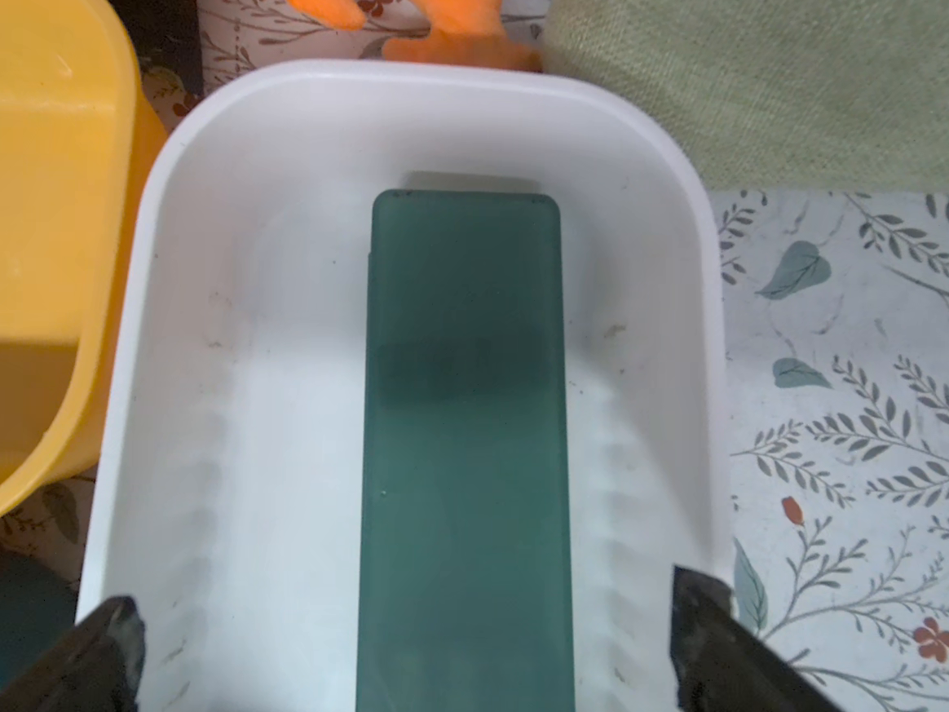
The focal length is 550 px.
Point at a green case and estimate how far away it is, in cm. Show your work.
Position in the image: (465, 711)
Edges: (363, 504), (567, 504)
Span in pixels = 567 − 363 = 204 px
Actual span ≈ 6.4 cm
Depth = focal length × actual span ÷ span in pixels = 550 × 6.4 ÷ 204 = 17.3 cm
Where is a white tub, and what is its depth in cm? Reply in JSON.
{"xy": [227, 504], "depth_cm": 20.1}
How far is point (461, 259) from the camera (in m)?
0.183
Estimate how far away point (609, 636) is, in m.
0.193
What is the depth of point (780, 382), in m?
0.216
